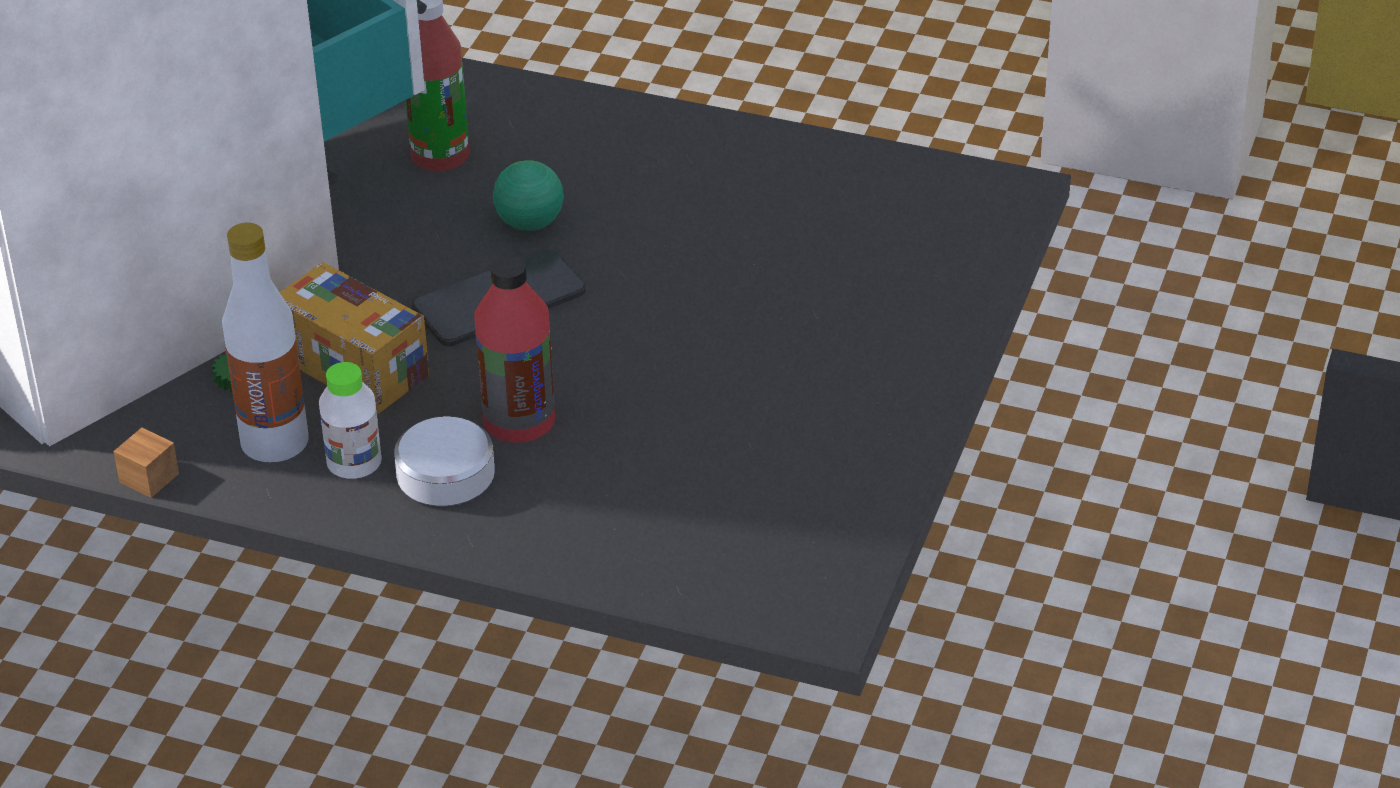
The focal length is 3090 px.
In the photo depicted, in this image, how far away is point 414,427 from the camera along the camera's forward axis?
2.68 m

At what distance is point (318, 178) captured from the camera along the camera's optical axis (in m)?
2.78

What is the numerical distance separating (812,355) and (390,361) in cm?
38.2

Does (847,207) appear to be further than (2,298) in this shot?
Yes

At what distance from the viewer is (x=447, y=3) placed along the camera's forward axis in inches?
179.72

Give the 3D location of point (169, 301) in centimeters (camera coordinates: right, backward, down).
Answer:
(-47.0, -273.2, -8.2)

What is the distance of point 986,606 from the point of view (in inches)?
142.12

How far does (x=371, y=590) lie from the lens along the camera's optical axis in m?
3.65

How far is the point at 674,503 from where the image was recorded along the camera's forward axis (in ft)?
8.70

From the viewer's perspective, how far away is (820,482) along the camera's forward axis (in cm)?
266.9

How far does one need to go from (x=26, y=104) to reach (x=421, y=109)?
0.54m

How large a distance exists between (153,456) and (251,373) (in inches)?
4.51

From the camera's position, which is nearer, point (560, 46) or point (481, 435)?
point (481, 435)

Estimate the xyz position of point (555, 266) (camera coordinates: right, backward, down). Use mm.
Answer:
(-135, -2884, -119)

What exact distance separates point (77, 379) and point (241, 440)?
153mm

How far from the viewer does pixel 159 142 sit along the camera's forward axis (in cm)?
262.9

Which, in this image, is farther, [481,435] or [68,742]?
[68,742]

